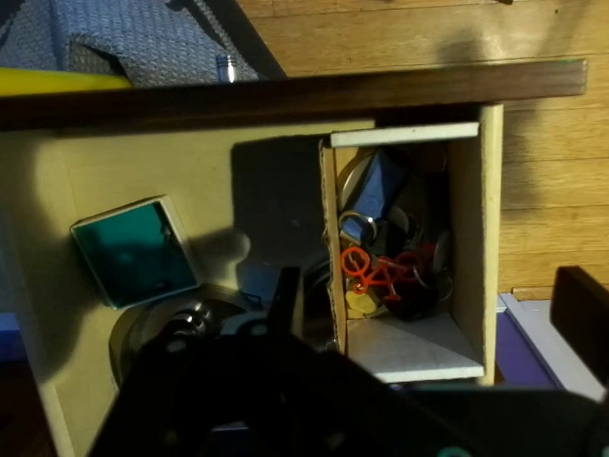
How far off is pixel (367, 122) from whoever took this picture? 31.6 centimetres.
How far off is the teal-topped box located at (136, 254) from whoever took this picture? 35.6 centimetres.
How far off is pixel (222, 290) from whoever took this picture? 36.2 centimetres.
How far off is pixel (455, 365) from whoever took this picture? 27.8 centimetres.
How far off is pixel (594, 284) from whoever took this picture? 13.2 centimetres.
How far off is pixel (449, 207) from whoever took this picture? 31.4 centimetres.
